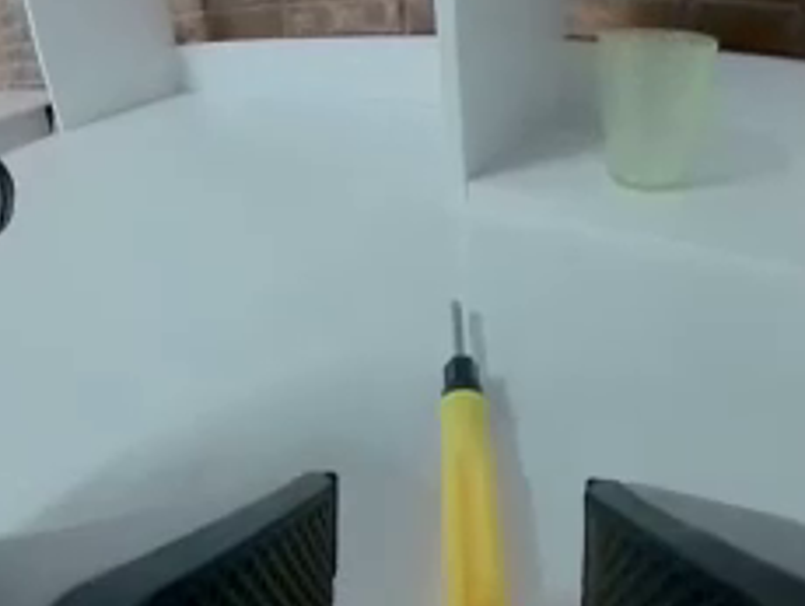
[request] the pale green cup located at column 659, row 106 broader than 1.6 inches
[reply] Yes.
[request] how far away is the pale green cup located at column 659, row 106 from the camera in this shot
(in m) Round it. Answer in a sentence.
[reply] Measured from the camera, the pale green cup located at column 659, row 106 is 0.32 meters away.
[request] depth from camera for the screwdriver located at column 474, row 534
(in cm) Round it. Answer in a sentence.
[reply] The range from the camera to the screwdriver located at column 474, row 534 is 15 centimeters.
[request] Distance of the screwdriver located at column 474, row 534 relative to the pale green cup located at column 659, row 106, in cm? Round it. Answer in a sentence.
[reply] The estimated distance from the screwdriver located at column 474, row 534 to the pale green cup located at column 659, row 106 is 27 centimeters.
